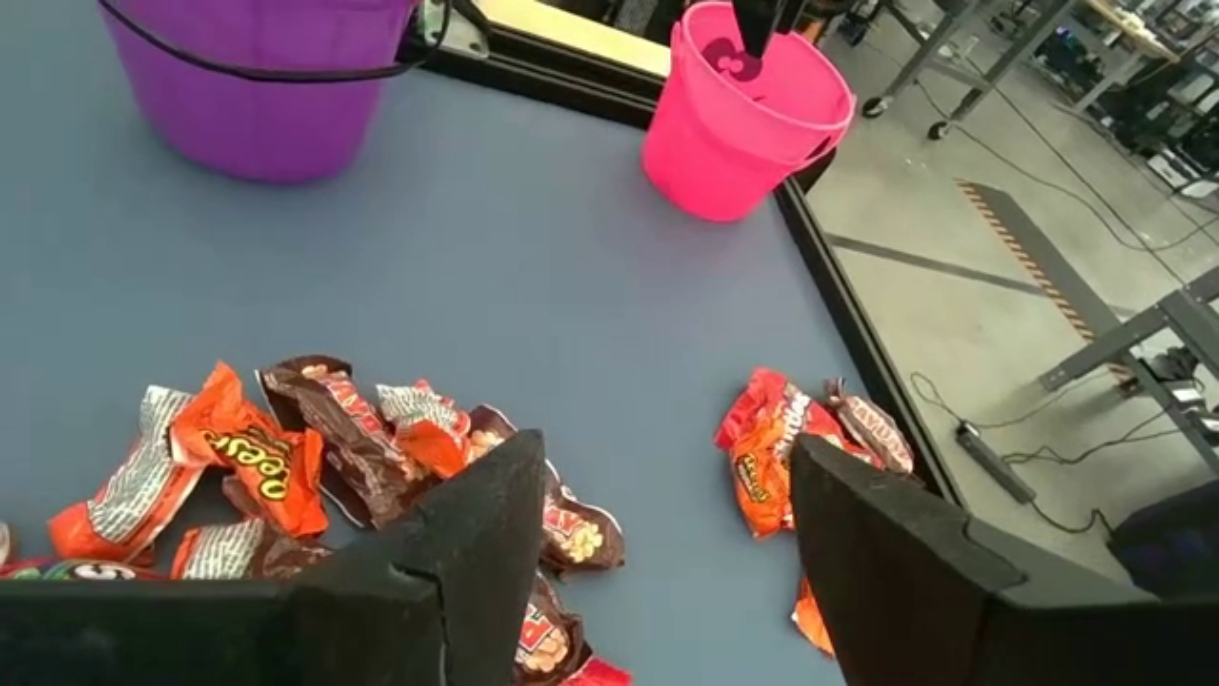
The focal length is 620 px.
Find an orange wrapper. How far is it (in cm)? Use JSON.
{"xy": [221, 431], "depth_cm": 22.9}
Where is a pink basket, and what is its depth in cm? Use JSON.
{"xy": [755, 115], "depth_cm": 41.6}
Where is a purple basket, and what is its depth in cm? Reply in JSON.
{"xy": [256, 73], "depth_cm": 27.0}
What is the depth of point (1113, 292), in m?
3.297
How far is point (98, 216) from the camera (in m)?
0.292
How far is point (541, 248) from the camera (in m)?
0.410
